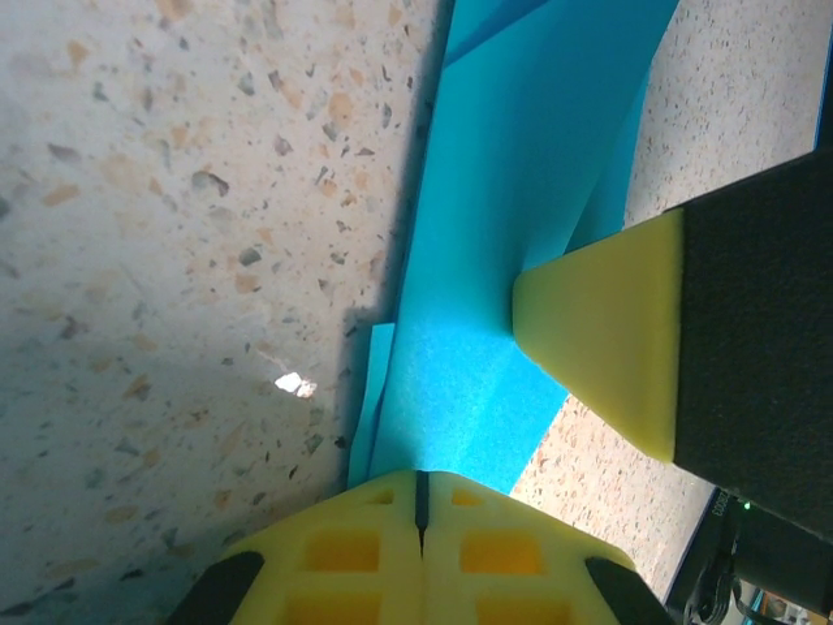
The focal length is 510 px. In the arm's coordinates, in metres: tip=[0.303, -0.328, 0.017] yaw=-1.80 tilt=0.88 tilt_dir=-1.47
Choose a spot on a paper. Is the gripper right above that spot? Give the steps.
Paper: pixel (521, 195)
Going straight down, the gripper lands at: (396, 484)
Offset right in the picture ≈ 0.031 m
Offset up in the picture ≈ 0.053 m
Picture right, in the arm's axes = (cos(yaw), sin(yaw)) = (cos(-1.80), sin(-1.80)) = (-0.227, -0.974)
Picture up, in the arm's axes = (-sin(yaw), cos(yaw)) = (0.974, -0.227)
Move = offset right · picture right + offset up · picture up = 0.031 · (-0.227, -0.974) + 0.053 · (0.974, -0.227) = (0.045, -0.042) m
Target = tip + move = (0.303, -0.328) + (0.045, -0.042) = (0.348, -0.370) m
Distance to move = √(0.045² + (-0.042)²) = 0.062 m
Lined up (within 0.02 m)? 0.062 ≥ 0.02, so no
